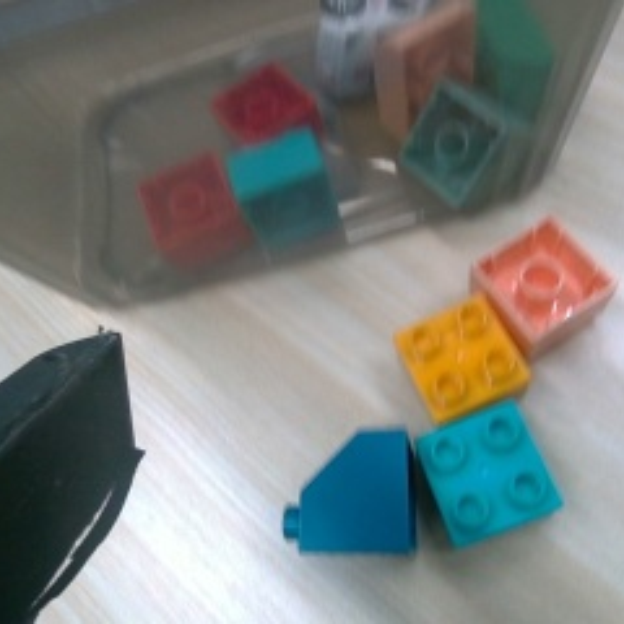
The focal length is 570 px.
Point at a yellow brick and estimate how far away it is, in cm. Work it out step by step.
Location: (458, 354)
Edge pixels: (413, 384), (511, 335)
Apparent span = sqrt((511 - 413)**2 + (384 - 335)**2) = 110 px
Physical span ~ 3.3 cm
Depth = focal length * physical span / apparent span = 570 * 3.3 / 110 = 17.1 cm
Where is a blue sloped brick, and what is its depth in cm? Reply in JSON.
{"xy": [362, 497], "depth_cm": 14.8}
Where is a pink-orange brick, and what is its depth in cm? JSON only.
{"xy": [542, 284], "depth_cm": 17.7}
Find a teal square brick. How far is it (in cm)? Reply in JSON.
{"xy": [484, 469], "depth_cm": 15.7}
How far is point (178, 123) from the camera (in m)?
0.130
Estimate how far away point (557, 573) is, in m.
0.161
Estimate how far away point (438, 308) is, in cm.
20.0
